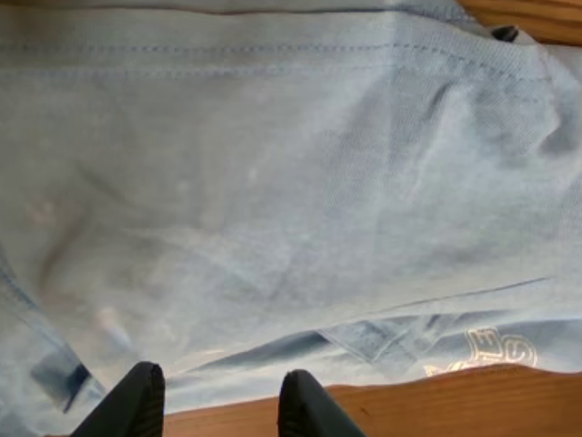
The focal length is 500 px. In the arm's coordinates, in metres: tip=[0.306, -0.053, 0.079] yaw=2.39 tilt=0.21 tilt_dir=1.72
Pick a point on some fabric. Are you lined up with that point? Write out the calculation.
Fabric: pixel (246, 186)
Spot straight below the gripper: (185, 190)
Offset right in the picture ≈ 0.020 m
Offset up in the picture ≈ -0.001 m
Picture right, in the arm's axes = (cos(yaw), sin(yaw)) = (cos(2.39), sin(2.39)) = (-0.731, 0.683)
Picture up, in the arm's axes = (-sin(yaw), cos(yaw)) = (-0.683, -0.731)
Move = offset right · picture right + offset up · picture up = 0.020 · (-0.731, 0.683) + (-0.001) · (-0.683, -0.731) = (-0.014, 0.014) m
Target = tip + move = (0.306, -0.053) + (-0.014, 0.014) = (0.292, -0.039) m
Length of the move = √((-0.014)² + 0.014²) = 0.01980 m
Lined up (within 0.02 m)? 0.01980 < 0.02, so yes
